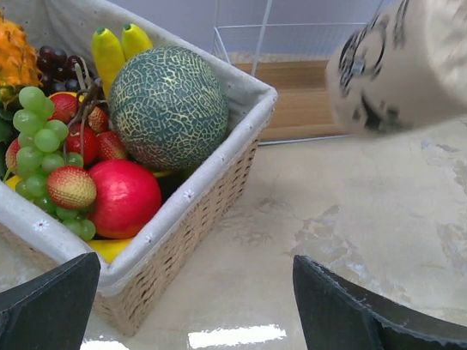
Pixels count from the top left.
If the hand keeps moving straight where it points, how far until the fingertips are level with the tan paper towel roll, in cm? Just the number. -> 12.9
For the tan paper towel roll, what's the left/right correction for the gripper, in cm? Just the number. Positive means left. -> -13.6
